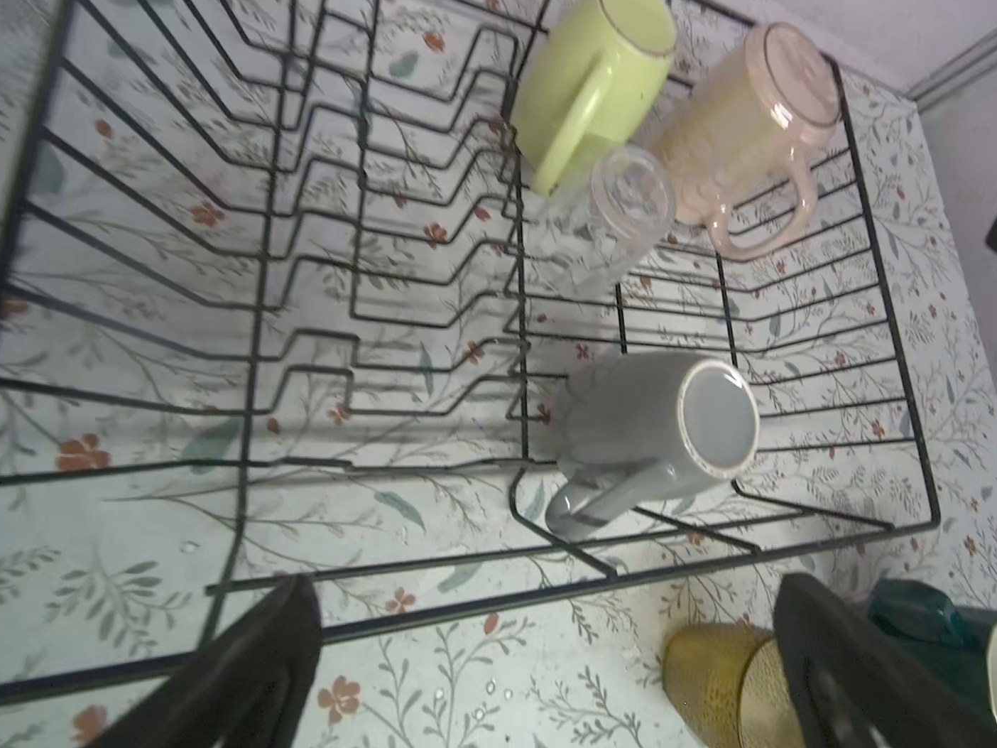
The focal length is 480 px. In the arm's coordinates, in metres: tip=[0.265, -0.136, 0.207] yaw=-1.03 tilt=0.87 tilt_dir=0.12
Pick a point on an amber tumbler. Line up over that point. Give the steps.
Amber tumbler: pixel (718, 690)
Going straight down, the gripper lands at: (408, 530)
Error right in the picture ≈ 0.163 m
Error up in the picture ≈ -0.079 m
Picture right, in the arm's axes = (cos(yaw), sin(yaw)) = (cos(-1.03), sin(-1.03)) = (0.515, -0.857)
Picture up, in the arm's axes = (-sin(yaw), cos(yaw)) = (0.857, 0.515)
Move = error right * picture right + error up * picture up = 0.163 * (0.515, -0.857) + (-0.079) * (0.857, 0.515) = (0.016, -0.180) m
New position = tip + move = (0.265, -0.136) + (0.016, -0.180) = (0.281, -0.316) m
Length of the move = sqrt(0.016^2 + (-0.180)^2) = 0.181 m
Lined up already (within 0.02 m)? 0.181 >= 0.02, so no
